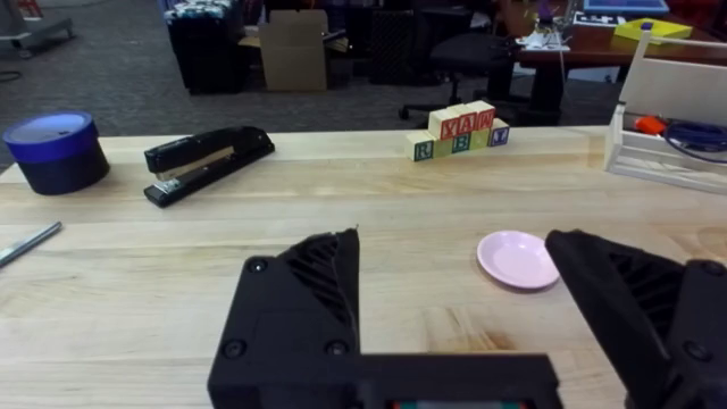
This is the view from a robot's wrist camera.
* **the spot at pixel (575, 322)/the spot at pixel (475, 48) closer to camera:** The spot at pixel (575, 322)
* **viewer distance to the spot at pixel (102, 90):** 303 centimeters
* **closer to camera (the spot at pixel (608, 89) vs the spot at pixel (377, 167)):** The spot at pixel (377, 167)
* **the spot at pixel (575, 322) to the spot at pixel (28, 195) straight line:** 64 centimeters
